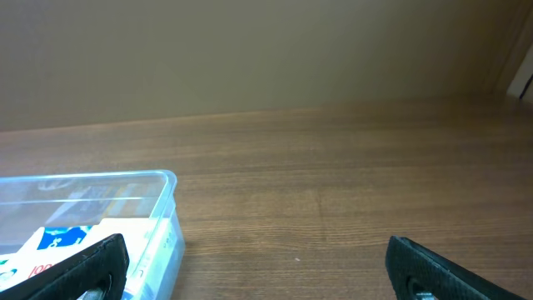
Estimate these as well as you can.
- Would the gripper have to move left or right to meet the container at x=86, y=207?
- Left
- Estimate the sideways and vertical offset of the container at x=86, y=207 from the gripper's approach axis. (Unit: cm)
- Left 20.7 cm, down 11.9 cm
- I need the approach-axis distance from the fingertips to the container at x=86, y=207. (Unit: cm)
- 18.1 cm
